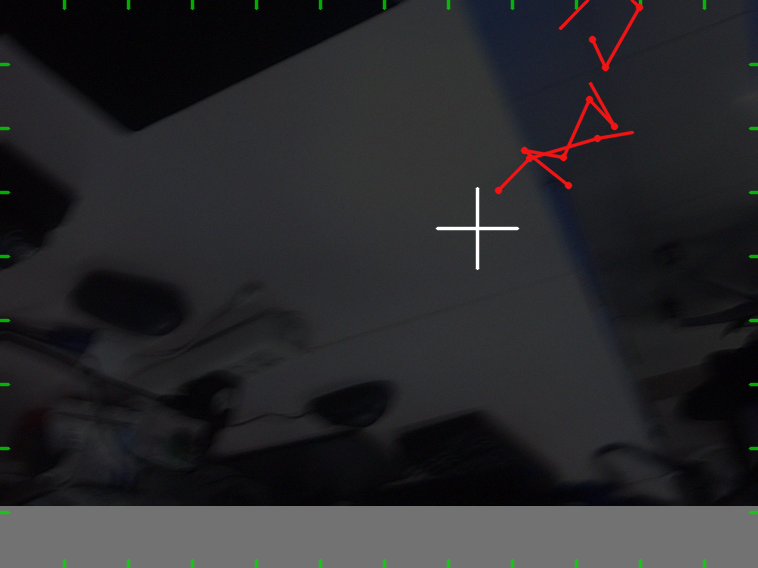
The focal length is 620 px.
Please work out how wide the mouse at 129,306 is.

~50 millimetres

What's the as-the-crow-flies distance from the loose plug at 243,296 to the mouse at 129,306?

~95 millimetres

